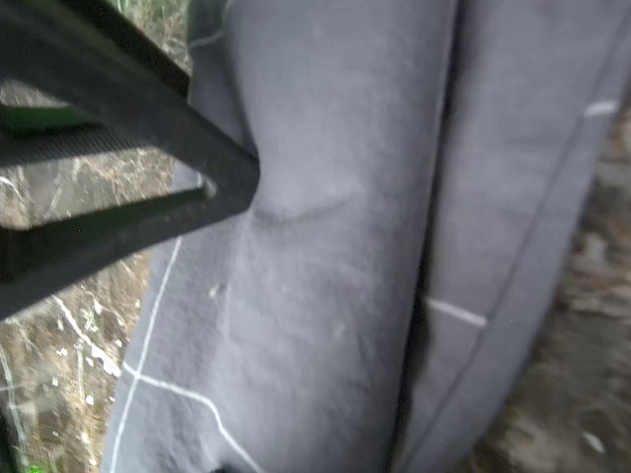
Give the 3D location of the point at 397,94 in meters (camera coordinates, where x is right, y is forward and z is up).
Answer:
(0.016, 0.077, 0.026)

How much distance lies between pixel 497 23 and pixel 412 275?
0.156 ft

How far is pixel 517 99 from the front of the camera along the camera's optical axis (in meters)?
0.07

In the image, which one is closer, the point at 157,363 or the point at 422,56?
the point at 422,56

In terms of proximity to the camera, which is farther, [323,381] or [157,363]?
[157,363]

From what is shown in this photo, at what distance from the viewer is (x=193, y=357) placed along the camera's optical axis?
0.11 metres

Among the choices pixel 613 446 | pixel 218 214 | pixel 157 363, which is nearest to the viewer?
pixel 613 446

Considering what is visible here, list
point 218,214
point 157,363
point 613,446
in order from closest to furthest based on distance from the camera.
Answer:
point 613,446 < point 218,214 < point 157,363

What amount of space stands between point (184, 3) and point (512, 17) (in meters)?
0.16

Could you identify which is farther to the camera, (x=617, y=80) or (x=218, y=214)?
(x=218, y=214)

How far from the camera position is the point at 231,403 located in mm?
90

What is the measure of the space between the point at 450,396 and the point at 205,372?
6.9cm

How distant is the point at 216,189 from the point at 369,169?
39mm

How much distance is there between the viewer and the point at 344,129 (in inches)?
3.17

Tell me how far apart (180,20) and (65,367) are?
9.02 inches

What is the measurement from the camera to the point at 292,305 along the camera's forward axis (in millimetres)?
84

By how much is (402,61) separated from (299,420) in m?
0.07

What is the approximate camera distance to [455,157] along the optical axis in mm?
79

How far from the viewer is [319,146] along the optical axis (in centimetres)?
8.4

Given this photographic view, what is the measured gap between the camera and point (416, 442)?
0.08 m

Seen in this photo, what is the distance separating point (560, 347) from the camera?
0.246 feet

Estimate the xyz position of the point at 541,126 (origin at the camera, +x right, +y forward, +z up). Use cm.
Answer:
(4.2, 7.4, 1.9)

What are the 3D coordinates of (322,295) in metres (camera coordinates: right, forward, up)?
(0.001, 0.080, -0.013)
